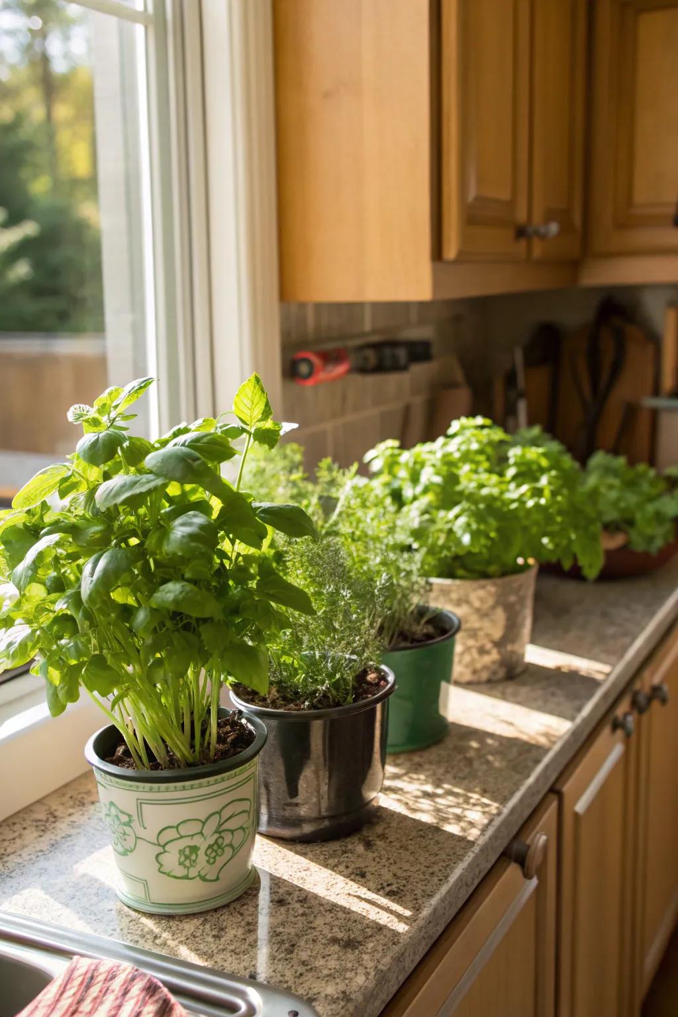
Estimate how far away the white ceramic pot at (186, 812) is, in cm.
93.6
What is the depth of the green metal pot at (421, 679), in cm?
129.3
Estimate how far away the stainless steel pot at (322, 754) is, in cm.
107.2
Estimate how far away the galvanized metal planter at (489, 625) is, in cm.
150.0
